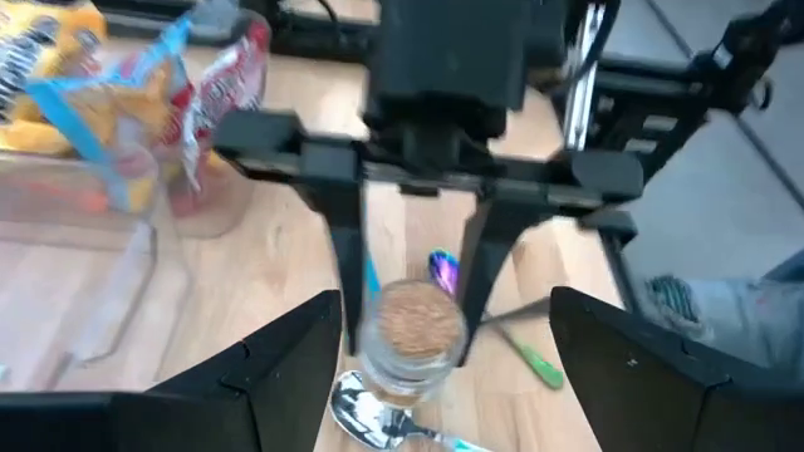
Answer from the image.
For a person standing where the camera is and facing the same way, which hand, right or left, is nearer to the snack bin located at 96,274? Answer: left
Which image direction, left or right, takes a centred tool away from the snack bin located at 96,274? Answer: right
